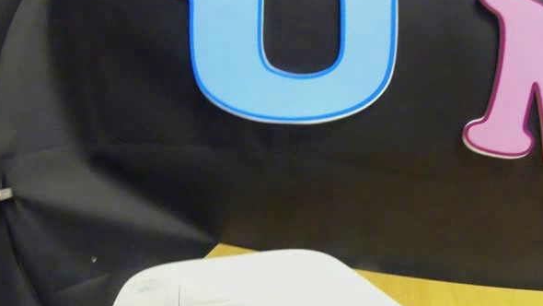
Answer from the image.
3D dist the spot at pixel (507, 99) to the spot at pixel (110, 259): 89 cm
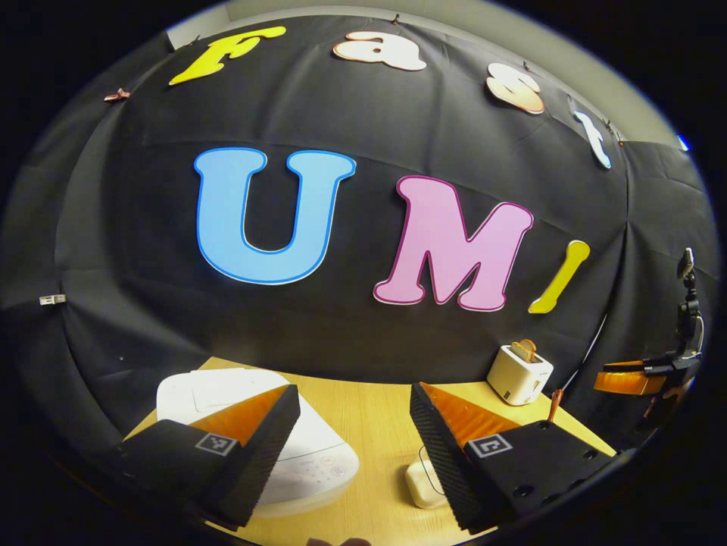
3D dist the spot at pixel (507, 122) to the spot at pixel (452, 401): 67 cm
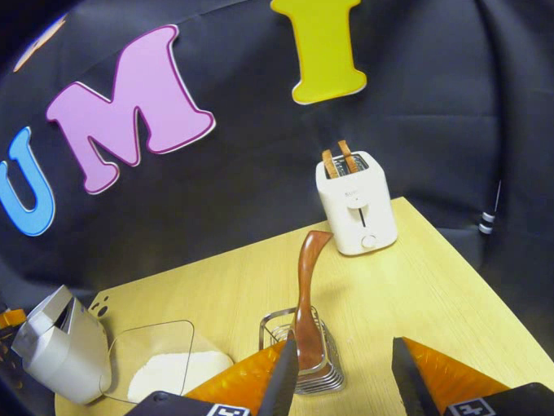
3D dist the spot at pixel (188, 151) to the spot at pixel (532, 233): 76 cm
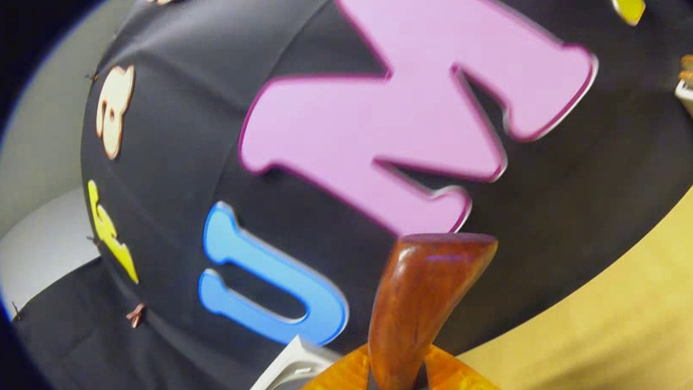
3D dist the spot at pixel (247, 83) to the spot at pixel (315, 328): 44 cm
